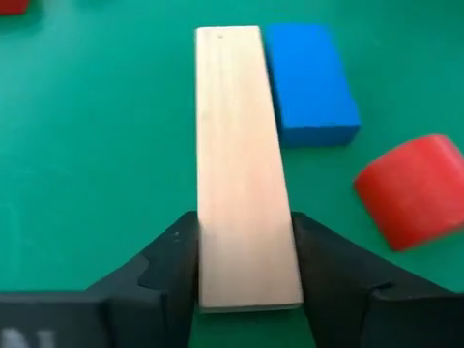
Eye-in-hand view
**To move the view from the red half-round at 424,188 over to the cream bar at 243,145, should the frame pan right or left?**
left

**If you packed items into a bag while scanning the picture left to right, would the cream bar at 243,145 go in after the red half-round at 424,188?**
no

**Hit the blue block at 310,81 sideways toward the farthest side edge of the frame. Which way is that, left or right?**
left

